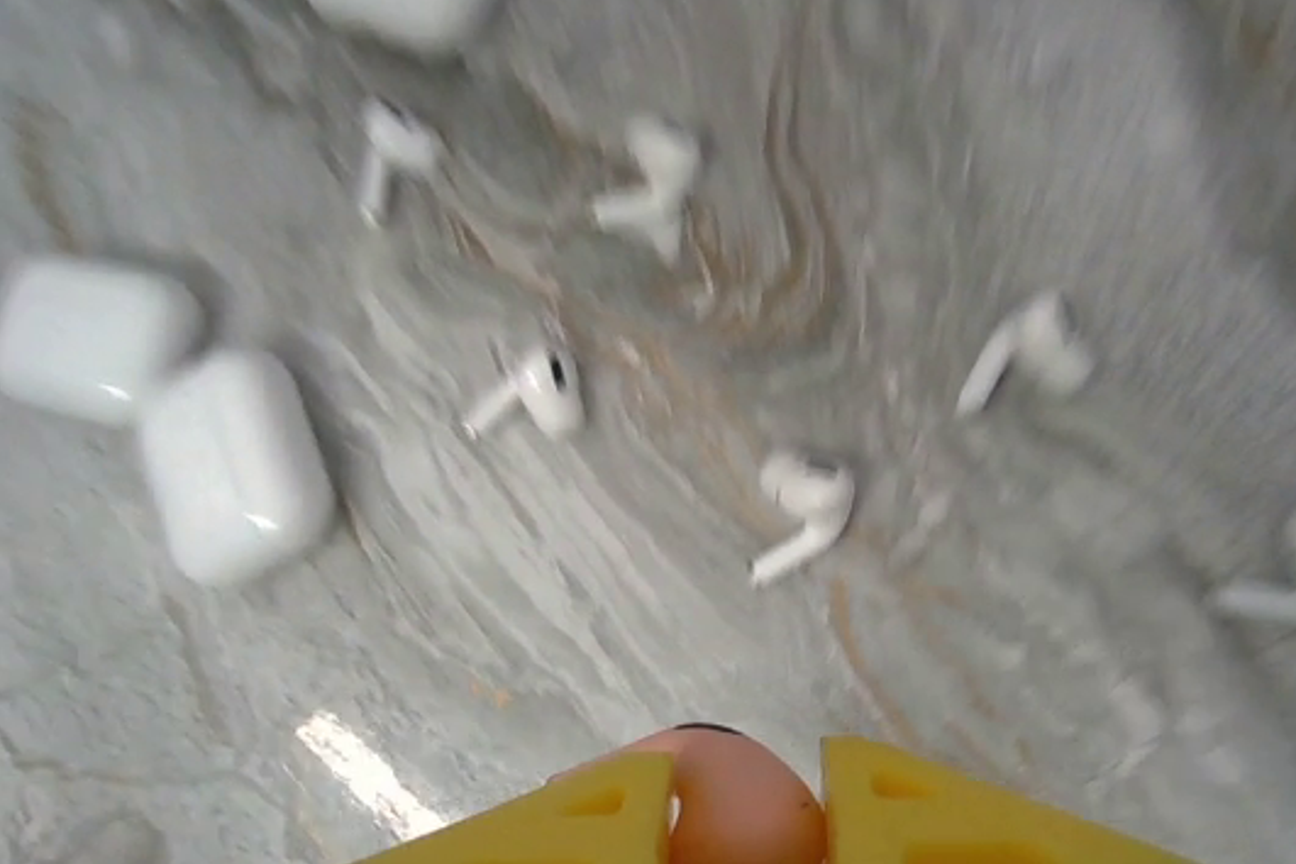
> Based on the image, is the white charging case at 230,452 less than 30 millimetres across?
No.
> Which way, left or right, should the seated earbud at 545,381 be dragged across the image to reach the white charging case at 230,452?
left
